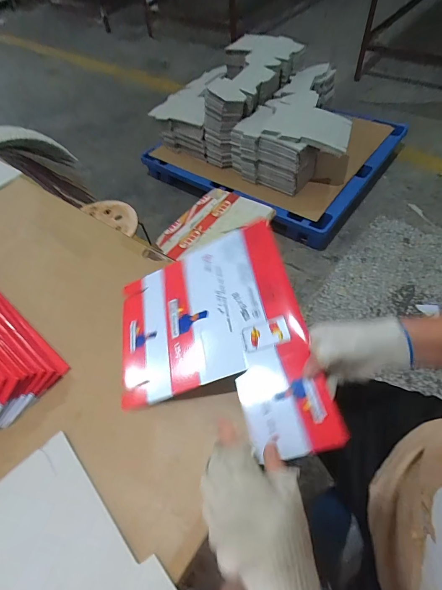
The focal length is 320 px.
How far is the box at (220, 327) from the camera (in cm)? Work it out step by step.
Edges: (208, 244), (289, 460)
Physical size ≈ 34.3 cm
Apparent size = √((289 - 208)² + (460 - 244)²) = 231 px
Distance from the camera = focal length × physical size / apparent size = 320 × 34.3 / 231 = 47.5 cm
